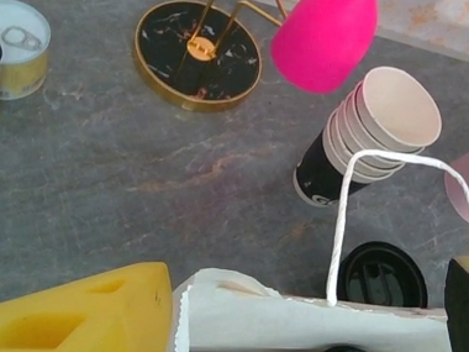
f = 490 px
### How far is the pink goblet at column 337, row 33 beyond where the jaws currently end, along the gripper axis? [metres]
0.329 metres.

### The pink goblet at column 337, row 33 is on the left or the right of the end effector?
Right.

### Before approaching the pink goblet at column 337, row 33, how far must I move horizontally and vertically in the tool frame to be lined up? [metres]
0.026 metres right; 0.055 metres down.

